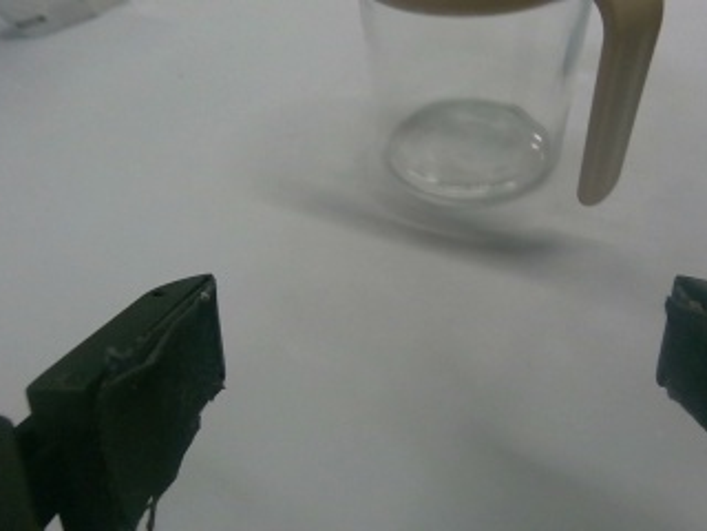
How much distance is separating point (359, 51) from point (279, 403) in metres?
0.216

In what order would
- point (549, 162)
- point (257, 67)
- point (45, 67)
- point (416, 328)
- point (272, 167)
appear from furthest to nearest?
point (45, 67), point (257, 67), point (272, 167), point (549, 162), point (416, 328)

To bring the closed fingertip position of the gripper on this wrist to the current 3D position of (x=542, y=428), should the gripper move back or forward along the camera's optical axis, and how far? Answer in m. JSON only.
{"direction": "forward", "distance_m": 0.022}

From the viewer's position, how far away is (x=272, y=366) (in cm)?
16.0

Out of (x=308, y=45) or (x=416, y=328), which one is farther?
(x=308, y=45)

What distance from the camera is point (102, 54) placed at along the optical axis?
324 mm

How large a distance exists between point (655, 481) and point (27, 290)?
22.6 centimetres

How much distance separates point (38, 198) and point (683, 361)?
0.261 meters

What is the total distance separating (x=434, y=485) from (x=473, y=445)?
16 mm

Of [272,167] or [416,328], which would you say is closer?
[416,328]

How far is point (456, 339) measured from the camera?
0.155m

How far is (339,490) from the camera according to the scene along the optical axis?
5.18 inches

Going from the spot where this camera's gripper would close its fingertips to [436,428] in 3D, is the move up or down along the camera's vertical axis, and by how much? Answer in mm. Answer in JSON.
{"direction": "down", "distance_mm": 41}

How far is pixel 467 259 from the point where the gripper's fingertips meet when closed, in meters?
0.069

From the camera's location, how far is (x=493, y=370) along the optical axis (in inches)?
5.77

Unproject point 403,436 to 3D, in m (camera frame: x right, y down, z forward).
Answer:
(0.015, 0.050, 0.138)

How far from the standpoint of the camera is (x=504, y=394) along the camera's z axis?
14.1 centimetres

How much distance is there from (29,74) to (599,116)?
1.110ft

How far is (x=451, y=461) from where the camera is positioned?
132mm

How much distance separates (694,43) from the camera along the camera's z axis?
0.246 meters

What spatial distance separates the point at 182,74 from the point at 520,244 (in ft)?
0.744

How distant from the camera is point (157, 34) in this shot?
334mm

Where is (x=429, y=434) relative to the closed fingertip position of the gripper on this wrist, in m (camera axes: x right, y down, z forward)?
(0.003, 0.042, 0.026)

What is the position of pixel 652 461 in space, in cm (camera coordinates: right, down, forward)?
(8.1, 5.3, 12.3)

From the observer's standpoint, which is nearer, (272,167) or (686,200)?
(686,200)

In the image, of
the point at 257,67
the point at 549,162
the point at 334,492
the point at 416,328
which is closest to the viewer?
the point at 334,492

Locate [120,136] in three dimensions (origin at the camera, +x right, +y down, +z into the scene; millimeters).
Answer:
(-120, -67, 259)
